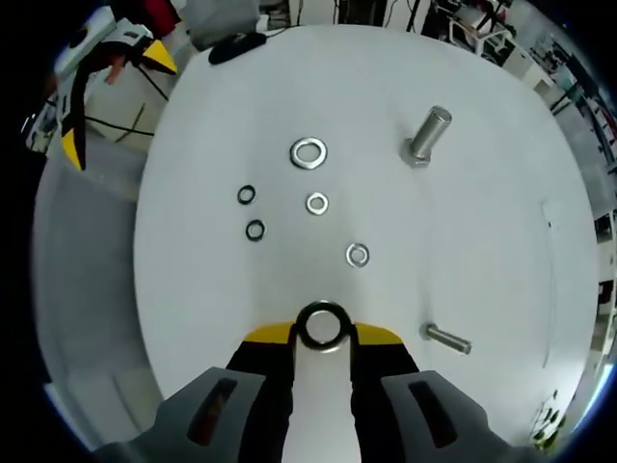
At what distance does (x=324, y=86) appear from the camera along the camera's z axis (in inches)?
8.08

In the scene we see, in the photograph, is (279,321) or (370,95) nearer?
(279,321)

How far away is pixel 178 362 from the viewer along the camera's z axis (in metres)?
0.15

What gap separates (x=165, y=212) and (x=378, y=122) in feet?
0.83

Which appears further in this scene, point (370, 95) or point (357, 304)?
point (370, 95)

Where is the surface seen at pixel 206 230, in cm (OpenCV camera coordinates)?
(-10.2, -0.6, 17.3)

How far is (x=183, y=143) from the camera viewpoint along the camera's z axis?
0.20 m

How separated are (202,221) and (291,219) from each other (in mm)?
87

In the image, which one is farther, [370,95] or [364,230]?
[370,95]

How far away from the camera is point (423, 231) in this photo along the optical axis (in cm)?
16.7

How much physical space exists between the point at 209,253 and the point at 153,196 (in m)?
0.12

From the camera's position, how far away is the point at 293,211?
174 millimetres

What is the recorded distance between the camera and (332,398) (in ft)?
0.46

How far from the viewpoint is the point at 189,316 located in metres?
0.16

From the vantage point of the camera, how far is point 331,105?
197 millimetres

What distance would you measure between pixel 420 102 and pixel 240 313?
316mm

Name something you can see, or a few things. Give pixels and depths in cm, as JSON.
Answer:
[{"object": "large washer", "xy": [308, 153], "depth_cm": 18.5}, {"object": "thin small bolt", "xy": [445, 338], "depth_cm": 12.1}, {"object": "large upright bolt", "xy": [424, 135], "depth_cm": 14.0}]

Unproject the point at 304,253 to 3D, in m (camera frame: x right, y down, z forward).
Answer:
(-0.010, 0.014, 0.166)
